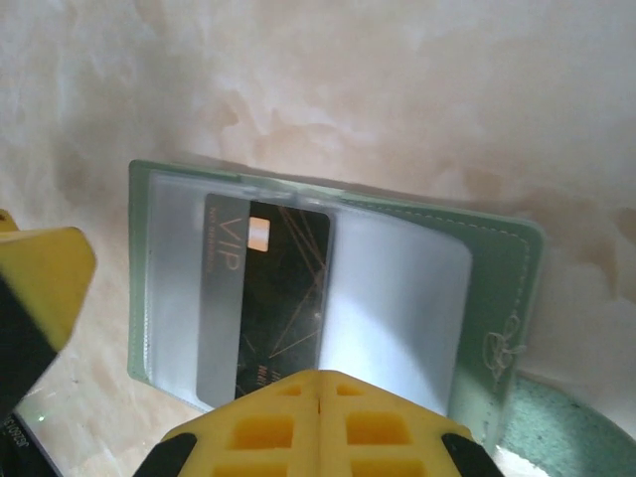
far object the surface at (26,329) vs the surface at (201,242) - the surface at (201,242)
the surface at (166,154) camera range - 170 millimetres
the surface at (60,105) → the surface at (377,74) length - 186 millimetres
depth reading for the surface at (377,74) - 117 millimetres
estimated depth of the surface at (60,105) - 211 millimetres
